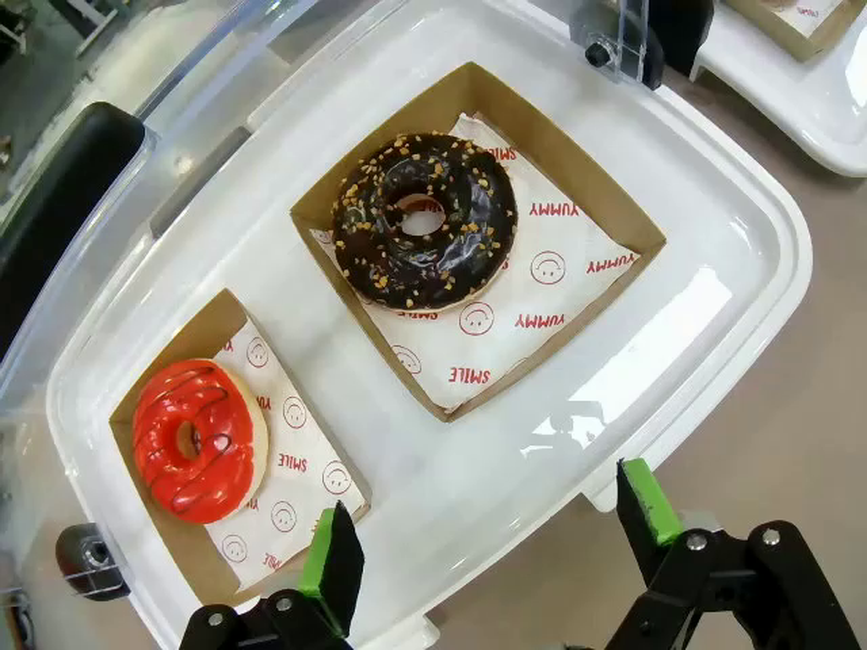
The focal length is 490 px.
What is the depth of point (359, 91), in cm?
28.2
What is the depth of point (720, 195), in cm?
21.4
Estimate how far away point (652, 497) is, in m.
0.105
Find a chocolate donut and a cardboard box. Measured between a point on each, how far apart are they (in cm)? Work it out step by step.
Chocolate donut: pixel (404, 271), depth ≈ 22.5 cm
Cardboard box: pixel (470, 91), depth ≈ 24.2 cm
Offset across the image ≈ 10.7 cm
Depth offset = 24.2 − 22.5 = 1.7 cm
Distance = √(offset across the image² + depth offset²) = √(10.7² + 1.7²) = 10.8 cm
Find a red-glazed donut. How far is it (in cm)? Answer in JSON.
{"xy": [203, 488], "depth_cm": 24.0}
